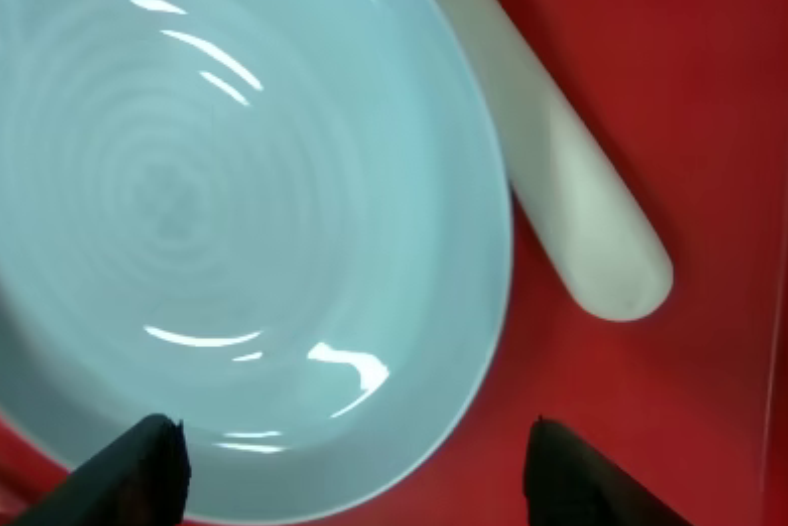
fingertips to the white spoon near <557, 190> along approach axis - 2.2 inches
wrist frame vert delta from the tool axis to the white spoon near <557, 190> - 0.7 inches up
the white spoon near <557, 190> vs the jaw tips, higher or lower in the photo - higher
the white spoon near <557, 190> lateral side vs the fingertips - right
